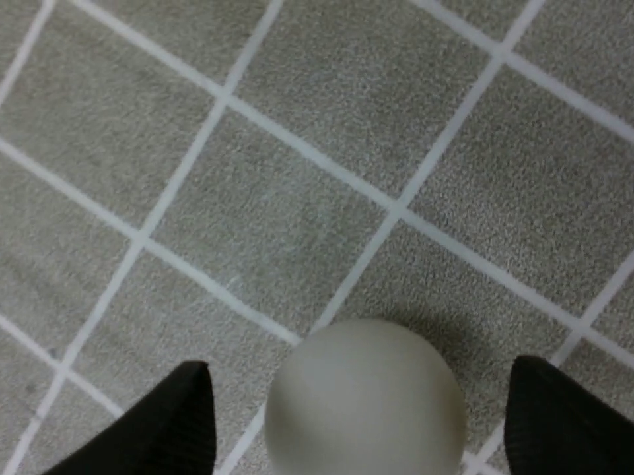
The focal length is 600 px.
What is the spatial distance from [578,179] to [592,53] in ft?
0.089

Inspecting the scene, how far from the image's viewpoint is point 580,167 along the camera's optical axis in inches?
5.23

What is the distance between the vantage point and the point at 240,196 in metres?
0.150

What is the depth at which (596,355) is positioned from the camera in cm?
13.6

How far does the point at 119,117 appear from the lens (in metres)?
0.156

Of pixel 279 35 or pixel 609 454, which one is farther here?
pixel 279 35

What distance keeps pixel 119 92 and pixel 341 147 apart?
59 mm

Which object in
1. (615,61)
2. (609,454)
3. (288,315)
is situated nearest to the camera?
(609,454)

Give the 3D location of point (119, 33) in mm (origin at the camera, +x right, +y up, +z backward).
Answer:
(-50, 51, -154)

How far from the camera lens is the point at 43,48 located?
15.8cm

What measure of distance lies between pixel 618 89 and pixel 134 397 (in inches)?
5.52

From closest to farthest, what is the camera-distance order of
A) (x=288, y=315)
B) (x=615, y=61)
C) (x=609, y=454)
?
(x=609, y=454), (x=615, y=61), (x=288, y=315)

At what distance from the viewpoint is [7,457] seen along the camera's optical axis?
173 mm

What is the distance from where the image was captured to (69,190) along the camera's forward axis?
0.161 metres

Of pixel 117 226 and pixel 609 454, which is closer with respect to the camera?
pixel 609 454

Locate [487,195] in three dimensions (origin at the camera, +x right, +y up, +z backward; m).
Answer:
(0.039, 0.010, -0.137)

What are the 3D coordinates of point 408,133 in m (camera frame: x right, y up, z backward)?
(0.021, 0.024, -0.139)

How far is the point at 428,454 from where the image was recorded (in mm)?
115

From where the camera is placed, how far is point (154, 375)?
6.28 inches

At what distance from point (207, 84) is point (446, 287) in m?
0.077

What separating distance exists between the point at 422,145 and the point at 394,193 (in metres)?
0.013

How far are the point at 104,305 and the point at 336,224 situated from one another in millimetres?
67
